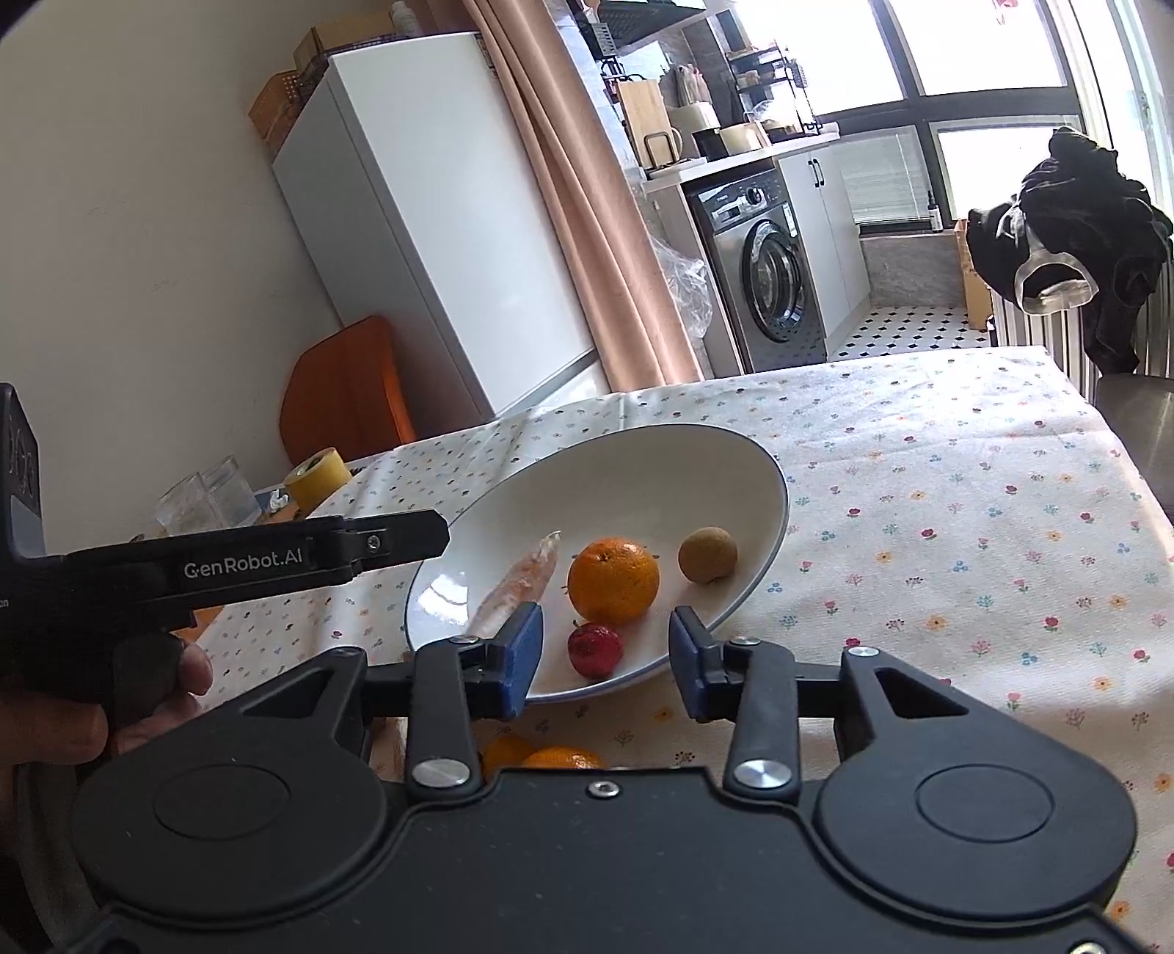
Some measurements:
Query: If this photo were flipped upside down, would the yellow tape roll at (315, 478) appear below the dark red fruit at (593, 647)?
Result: Yes
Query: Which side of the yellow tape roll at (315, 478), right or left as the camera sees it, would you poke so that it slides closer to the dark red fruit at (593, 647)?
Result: Left
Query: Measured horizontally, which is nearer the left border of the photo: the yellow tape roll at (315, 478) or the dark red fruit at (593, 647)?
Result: The yellow tape roll
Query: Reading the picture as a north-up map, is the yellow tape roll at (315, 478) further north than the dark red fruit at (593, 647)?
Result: Yes
